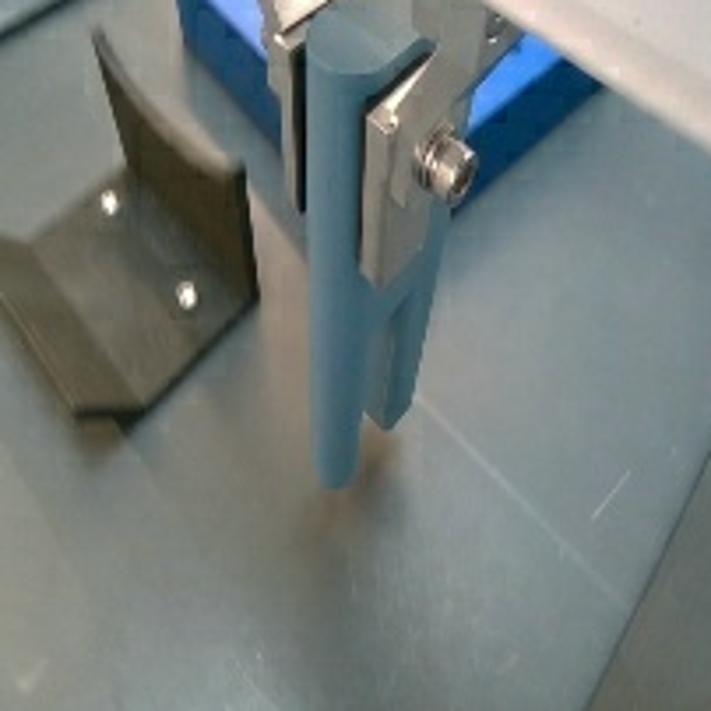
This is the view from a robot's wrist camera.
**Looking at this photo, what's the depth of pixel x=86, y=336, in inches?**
10.8 in

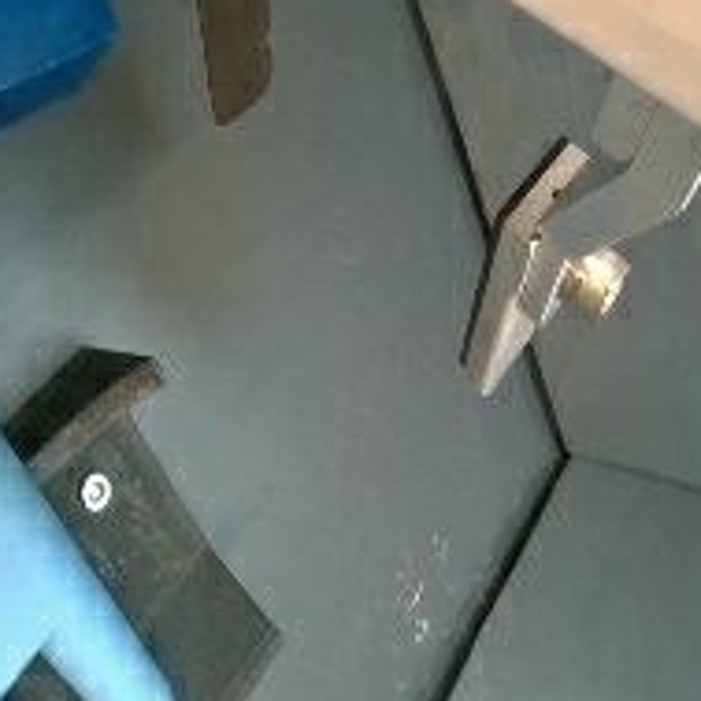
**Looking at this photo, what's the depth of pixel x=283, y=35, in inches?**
10.0 in

